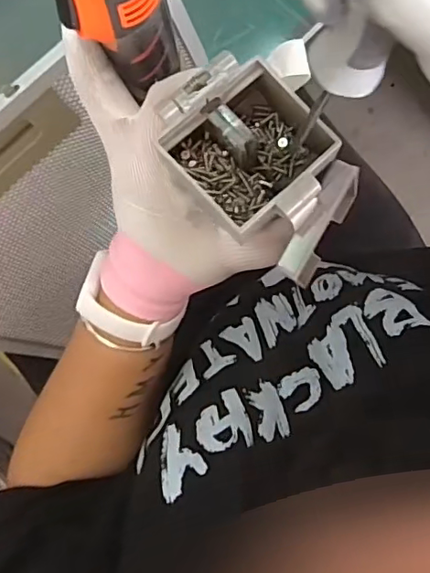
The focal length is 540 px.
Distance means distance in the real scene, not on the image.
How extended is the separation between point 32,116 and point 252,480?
0.796 ft

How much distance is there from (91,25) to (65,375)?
23.2 centimetres

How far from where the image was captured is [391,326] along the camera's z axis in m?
0.295

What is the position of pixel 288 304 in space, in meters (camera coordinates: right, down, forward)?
(0.052, 0.012, 0.373)

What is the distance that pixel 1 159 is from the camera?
13.58 inches

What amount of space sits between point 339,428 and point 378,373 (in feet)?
0.120

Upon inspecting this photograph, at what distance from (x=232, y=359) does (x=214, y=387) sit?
22 millimetres

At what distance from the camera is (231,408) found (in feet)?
1.061

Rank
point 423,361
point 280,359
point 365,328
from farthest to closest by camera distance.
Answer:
1. point 280,359
2. point 365,328
3. point 423,361

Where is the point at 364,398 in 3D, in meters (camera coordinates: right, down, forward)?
(0.083, 0.062, 0.296)

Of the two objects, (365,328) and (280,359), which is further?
(280,359)

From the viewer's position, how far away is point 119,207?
30.1 cm

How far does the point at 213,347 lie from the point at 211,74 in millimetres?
195

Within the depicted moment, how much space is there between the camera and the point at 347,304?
1.074 feet

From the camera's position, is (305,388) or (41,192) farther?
(41,192)

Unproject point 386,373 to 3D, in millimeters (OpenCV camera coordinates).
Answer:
(96, 48, 295)

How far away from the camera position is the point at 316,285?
1.181 ft

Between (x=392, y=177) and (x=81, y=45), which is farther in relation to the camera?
(x=392, y=177)

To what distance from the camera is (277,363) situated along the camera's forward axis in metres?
0.355

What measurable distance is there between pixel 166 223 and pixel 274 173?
0.201 feet

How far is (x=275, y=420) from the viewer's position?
32.6 cm

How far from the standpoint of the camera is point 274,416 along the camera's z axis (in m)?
0.328

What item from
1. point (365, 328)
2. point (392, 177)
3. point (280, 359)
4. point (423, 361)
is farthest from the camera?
point (392, 177)
